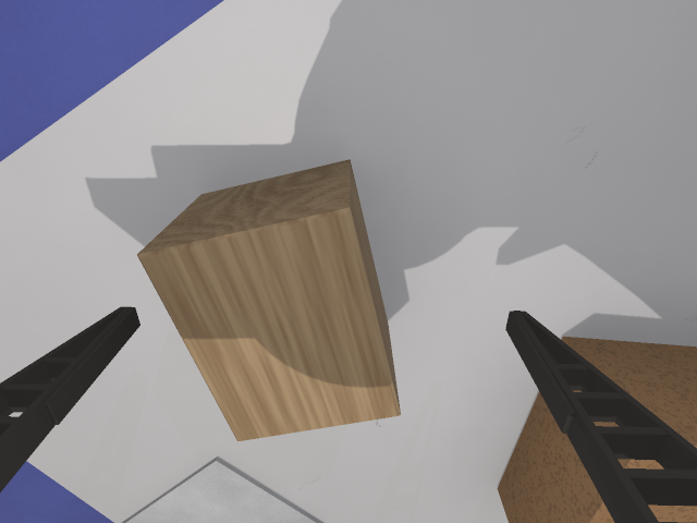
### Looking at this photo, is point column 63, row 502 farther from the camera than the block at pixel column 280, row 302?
yep

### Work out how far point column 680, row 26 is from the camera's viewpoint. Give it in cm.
9.9 cm

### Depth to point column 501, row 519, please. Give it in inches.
7.8 in

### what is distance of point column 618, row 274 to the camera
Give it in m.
0.132 m

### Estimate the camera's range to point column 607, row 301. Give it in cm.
13.7 cm

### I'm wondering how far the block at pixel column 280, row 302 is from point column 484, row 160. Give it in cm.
7.2 cm

